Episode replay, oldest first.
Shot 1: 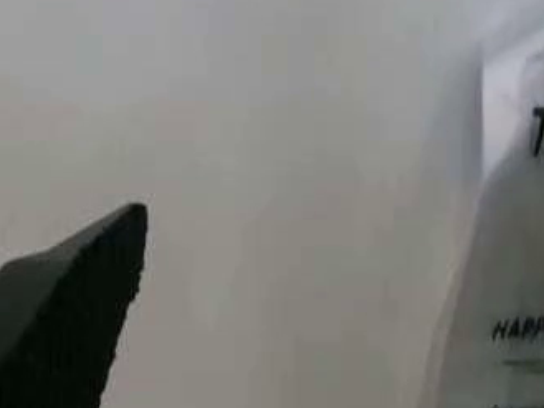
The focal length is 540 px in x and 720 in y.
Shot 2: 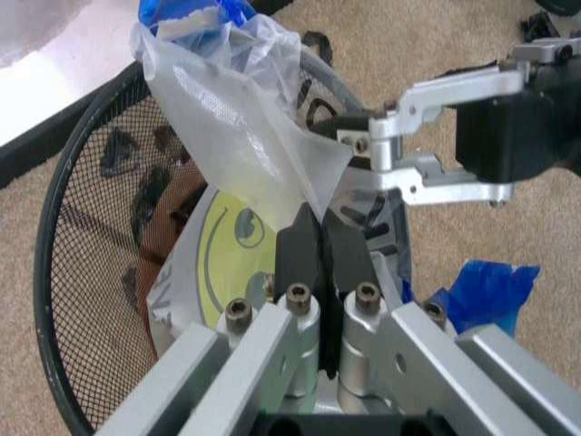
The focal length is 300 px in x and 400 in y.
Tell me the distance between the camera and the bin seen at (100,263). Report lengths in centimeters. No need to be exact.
Roughly 42 cm
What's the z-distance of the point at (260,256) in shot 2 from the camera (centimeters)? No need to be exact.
Roughly 18 cm
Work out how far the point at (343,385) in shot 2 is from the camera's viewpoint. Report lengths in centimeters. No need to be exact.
Roughly 10 cm
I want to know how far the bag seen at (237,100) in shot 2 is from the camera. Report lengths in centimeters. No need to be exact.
Roughly 15 cm
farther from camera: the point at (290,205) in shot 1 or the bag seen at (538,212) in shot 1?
The point at (290,205) in shot 1
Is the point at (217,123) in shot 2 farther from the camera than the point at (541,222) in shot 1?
No
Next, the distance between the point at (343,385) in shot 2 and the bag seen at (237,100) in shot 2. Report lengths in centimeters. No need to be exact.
Roughly 11 cm
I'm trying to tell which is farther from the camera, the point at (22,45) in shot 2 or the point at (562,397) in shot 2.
The point at (22,45) in shot 2
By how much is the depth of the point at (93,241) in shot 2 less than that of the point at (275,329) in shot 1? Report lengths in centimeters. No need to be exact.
13 cm
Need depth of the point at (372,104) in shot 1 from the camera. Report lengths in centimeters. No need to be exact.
Roughly 49 cm
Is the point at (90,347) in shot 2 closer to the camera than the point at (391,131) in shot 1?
Yes
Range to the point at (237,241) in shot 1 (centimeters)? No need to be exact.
Roughly 54 cm
